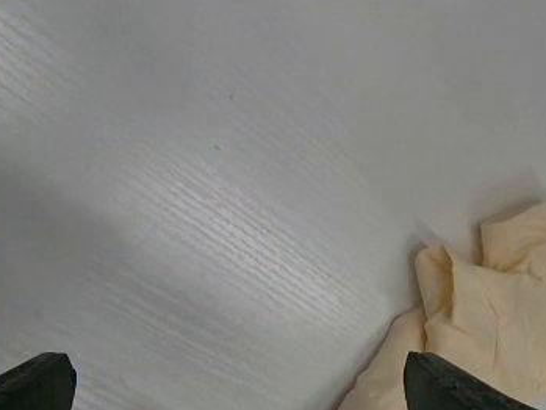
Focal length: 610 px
TCP to the fabric at 504,318 along tool axis:
0.115 m
the fabric at 504,318 side-to-side offset:
Right: 0.136 m
